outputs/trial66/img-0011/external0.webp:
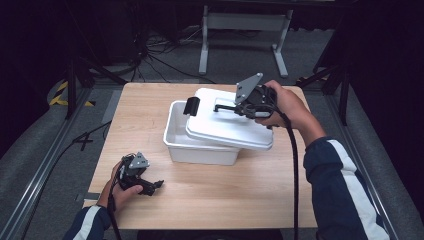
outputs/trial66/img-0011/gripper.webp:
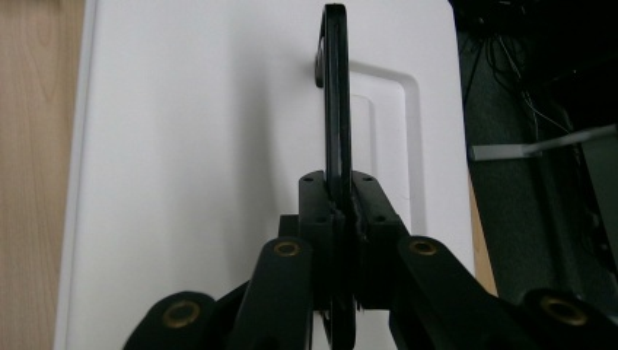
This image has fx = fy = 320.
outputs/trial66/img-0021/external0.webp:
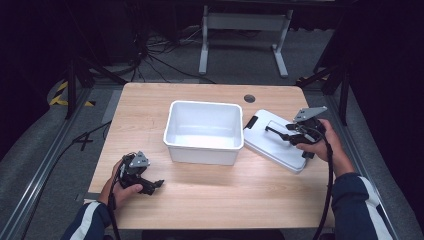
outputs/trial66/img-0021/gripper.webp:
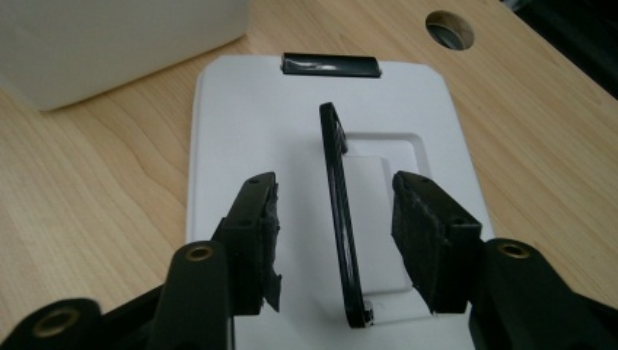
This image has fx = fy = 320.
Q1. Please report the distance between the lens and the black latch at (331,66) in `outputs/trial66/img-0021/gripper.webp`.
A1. 0.22 m

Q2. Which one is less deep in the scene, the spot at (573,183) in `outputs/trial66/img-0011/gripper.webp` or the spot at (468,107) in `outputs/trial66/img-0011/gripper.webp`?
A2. the spot at (468,107) in `outputs/trial66/img-0011/gripper.webp`

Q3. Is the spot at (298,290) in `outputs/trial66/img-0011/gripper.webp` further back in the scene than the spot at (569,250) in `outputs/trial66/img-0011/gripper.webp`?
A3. no

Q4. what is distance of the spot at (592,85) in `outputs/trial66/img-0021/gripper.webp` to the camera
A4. 0.30 m

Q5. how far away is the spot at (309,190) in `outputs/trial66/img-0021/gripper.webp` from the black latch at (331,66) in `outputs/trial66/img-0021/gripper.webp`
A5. 0.09 m

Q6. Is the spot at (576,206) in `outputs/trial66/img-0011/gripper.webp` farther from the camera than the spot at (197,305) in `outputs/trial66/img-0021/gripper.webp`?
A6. yes

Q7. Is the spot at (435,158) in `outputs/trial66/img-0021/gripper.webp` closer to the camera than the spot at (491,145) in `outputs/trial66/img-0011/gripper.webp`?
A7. yes

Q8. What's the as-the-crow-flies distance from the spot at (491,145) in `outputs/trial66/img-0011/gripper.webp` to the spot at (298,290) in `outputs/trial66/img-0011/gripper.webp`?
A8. 1.63 m

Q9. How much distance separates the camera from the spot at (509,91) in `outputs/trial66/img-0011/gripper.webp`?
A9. 1.57 m

